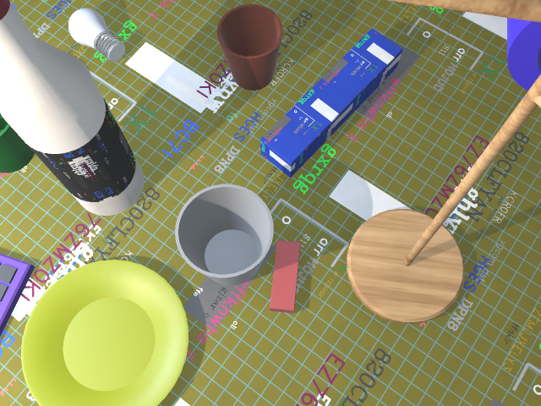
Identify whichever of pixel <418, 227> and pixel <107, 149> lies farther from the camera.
Pixel <418, 227>

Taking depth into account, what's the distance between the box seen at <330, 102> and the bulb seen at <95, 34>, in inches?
11.1 in

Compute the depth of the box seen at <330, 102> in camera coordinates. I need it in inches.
24.4 in

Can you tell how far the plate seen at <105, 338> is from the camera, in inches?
22.2 in

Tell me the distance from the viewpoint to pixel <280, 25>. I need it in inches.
24.0 in

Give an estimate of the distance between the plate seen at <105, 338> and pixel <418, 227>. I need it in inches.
13.1 in

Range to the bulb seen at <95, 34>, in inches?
26.0 in

